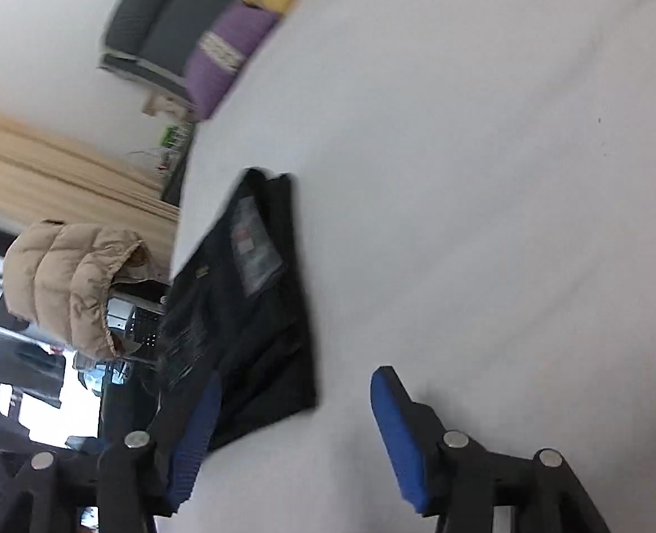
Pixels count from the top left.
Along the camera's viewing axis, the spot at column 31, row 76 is 1.47 meters out.
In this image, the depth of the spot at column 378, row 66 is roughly 0.31 meters.
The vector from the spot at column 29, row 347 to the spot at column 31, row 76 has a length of 2.08 meters.
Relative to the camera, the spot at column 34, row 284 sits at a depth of 1.06 meters.
